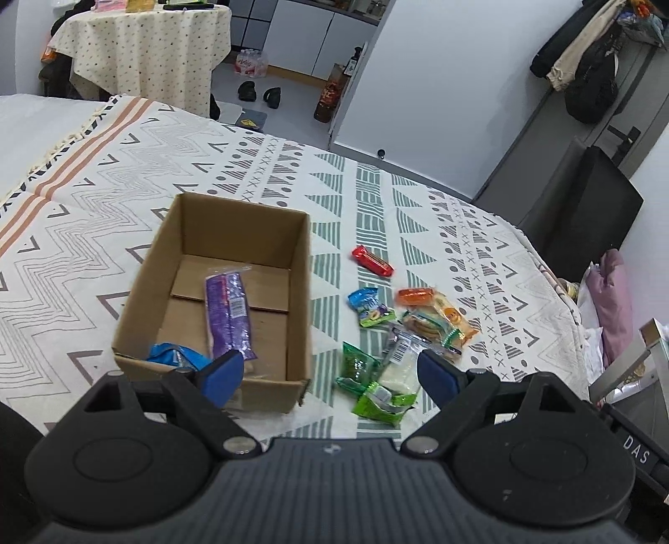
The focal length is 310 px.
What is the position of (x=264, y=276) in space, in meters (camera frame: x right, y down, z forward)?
(-0.082, -0.003, 0.378)

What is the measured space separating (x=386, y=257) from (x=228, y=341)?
0.990 feet

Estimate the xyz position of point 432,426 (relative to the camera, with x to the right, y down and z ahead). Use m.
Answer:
(0.024, 0.036, 0.066)

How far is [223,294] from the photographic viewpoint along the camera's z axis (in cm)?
30.7

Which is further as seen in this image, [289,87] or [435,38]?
[289,87]

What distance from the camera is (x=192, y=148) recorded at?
535mm

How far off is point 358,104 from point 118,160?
1241 mm

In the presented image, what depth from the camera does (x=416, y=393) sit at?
1.050 ft

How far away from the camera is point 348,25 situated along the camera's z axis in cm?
186.0

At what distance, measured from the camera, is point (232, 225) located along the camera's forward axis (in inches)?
13.29

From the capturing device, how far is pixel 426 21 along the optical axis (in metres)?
0.992

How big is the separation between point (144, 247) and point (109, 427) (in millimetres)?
363

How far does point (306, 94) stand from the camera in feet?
6.776

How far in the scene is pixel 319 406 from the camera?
12.03 inches

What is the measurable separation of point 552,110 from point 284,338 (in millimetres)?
1651

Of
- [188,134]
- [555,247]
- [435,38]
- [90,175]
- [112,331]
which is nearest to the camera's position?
[112,331]

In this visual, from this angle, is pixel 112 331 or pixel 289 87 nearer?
pixel 112 331

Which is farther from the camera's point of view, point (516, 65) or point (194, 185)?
point (516, 65)

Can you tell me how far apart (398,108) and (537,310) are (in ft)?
4.058

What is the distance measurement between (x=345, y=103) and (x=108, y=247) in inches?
58.72

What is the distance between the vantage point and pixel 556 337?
1.597ft

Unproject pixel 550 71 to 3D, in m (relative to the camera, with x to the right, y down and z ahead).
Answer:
(0.983, -0.930, 0.892)

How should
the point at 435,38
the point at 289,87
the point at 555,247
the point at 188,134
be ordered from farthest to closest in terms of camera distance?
the point at 289,87 → the point at 435,38 → the point at 555,247 → the point at 188,134
